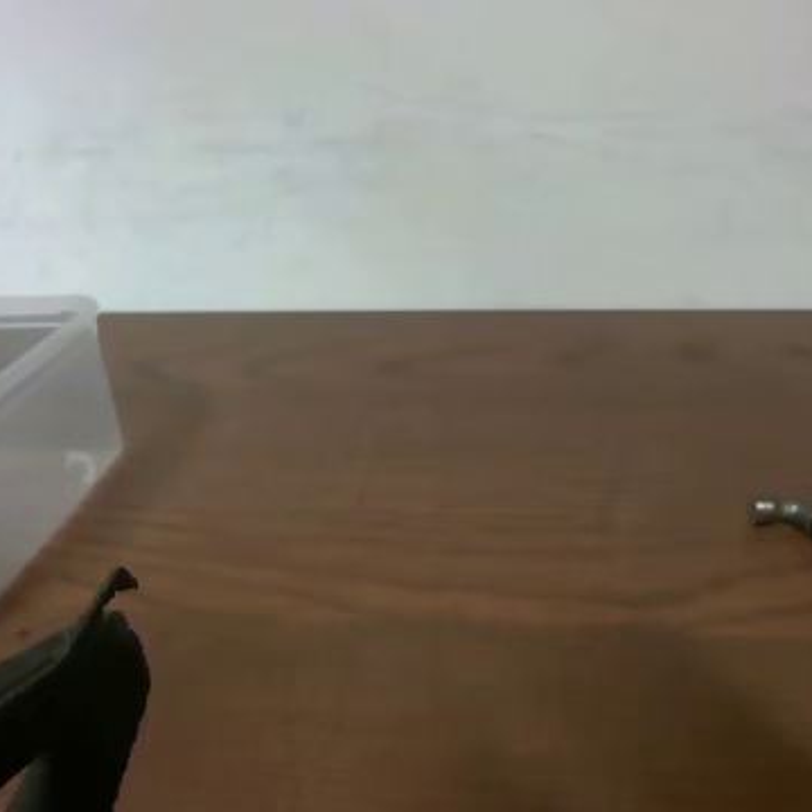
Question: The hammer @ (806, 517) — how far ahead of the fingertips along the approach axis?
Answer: 24.0 cm.

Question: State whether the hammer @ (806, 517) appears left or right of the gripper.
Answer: Right.

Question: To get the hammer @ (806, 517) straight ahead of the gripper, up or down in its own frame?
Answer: Down.

